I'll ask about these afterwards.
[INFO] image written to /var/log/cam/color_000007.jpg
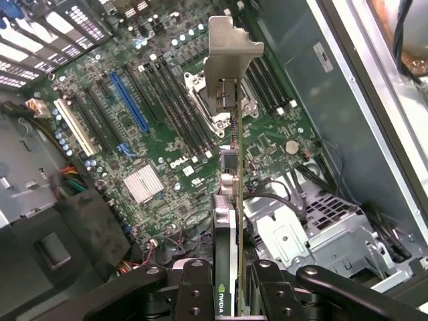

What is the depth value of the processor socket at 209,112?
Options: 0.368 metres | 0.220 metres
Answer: 0.368 metres
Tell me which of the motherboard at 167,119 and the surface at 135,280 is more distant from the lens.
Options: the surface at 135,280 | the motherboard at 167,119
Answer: the motherboard at 167,119
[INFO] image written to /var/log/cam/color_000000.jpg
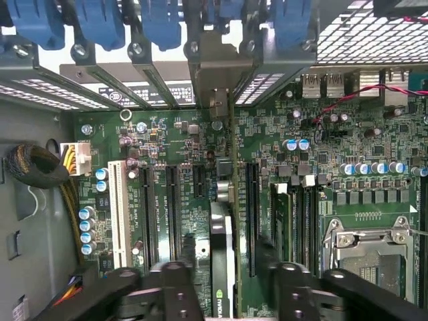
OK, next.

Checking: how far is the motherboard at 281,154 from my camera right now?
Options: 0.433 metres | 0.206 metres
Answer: 0.206 metres
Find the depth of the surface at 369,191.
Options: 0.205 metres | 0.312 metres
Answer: 0.205 metres
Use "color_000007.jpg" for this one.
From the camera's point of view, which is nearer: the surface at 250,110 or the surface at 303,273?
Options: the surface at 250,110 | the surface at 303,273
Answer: the surface at 303,273
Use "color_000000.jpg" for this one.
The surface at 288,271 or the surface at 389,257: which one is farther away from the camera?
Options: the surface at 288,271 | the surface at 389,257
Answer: the surface at 389,257
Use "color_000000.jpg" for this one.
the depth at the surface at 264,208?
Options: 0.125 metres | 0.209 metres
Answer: 0.209 metres
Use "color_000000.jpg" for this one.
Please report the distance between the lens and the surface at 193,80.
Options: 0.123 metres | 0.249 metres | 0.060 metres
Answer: 0.123 metres
